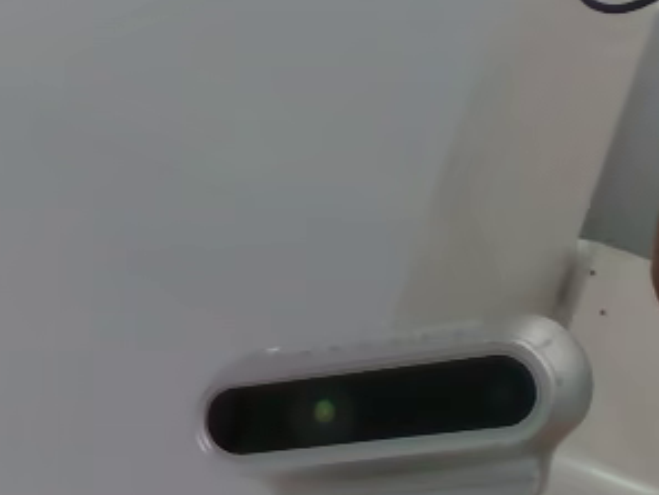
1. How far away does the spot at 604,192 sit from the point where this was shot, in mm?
Estimated at 1698 millimeters.
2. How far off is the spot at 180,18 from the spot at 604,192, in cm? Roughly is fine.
~109 centimeters
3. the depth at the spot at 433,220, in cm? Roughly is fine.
Depth: 70 centimeters.
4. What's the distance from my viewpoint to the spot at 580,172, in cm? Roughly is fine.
Its depth is about 165 centimeters.
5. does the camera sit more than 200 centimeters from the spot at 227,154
No.
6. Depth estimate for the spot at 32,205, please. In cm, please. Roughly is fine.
70 centimeters from the camera.
